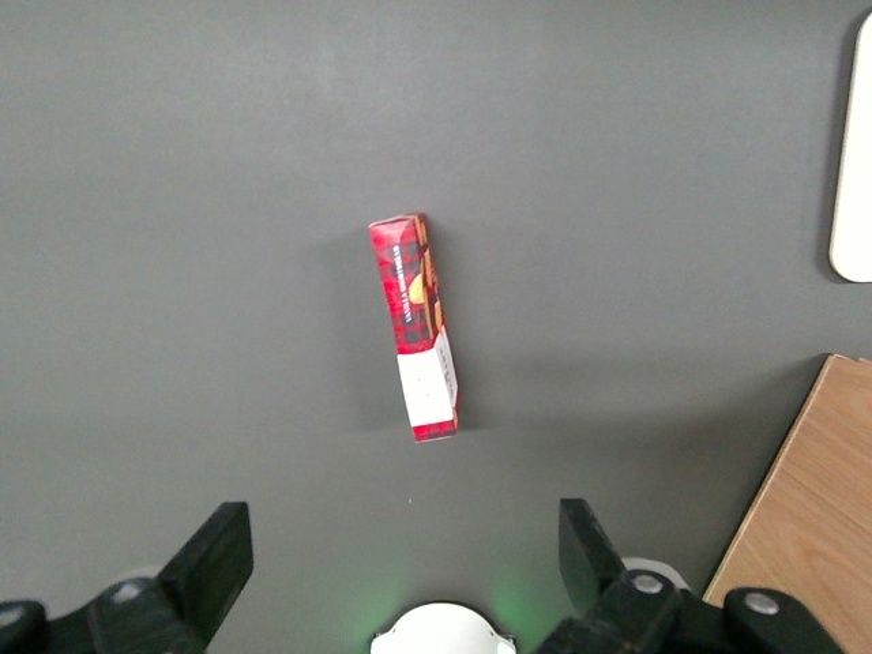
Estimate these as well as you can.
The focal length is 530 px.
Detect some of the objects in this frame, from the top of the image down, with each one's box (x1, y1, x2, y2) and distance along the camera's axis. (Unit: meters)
red snack box: [369, 214, 458, 441]; 0.463 m
wooden board: [704, 356, 872, 654]; 0.516 m

